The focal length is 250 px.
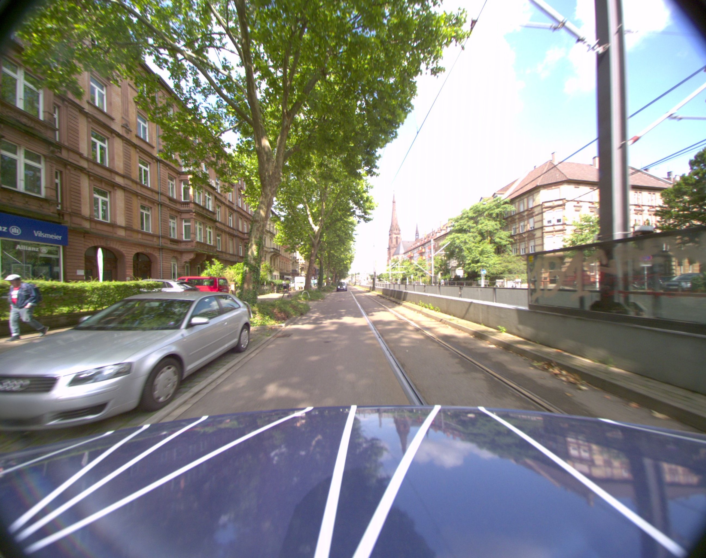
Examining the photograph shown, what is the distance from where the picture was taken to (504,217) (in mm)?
47544

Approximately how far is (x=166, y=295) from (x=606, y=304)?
1712 centimetres

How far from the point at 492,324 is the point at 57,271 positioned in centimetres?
1956

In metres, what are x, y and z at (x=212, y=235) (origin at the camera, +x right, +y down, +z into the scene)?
(-15.67, -5.09, 27.40)

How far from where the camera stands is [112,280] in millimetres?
17578

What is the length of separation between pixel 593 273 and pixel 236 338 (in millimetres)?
6583

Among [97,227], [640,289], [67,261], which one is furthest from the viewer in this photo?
[97,227]

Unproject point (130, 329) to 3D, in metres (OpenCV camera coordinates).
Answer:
(-4.06, 0.87, 4.50)

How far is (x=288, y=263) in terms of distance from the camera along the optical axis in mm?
69343

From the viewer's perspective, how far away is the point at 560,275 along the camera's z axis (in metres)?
4.39

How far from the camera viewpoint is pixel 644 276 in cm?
316

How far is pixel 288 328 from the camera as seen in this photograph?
9.58 metres

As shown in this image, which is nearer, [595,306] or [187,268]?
[595,306]

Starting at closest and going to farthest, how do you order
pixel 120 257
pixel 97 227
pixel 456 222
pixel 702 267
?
pixel 702 267, pixel 97 227, pixel 120 257, pixel 456 222

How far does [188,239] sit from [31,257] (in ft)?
39.0

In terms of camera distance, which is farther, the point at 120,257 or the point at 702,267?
the point at 120,257

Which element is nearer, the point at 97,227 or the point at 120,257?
the point at 97,227

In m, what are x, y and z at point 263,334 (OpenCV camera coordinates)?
(-3.06, 1.76, 8.34)

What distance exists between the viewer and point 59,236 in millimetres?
12302

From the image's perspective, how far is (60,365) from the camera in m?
2.70

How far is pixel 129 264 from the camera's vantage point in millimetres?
18193

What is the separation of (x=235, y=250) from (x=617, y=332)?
38.7m

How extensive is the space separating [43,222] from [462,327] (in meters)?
19.0
